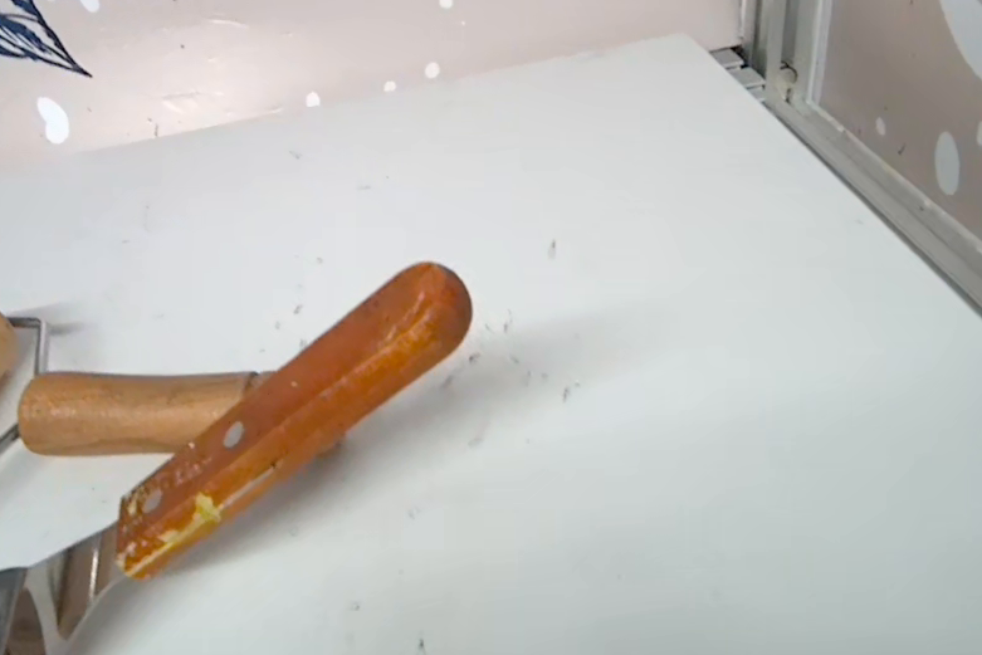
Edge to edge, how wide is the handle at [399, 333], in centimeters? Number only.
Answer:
2.4
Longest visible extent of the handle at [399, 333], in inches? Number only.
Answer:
4.6
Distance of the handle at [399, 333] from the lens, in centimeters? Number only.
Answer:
20.9
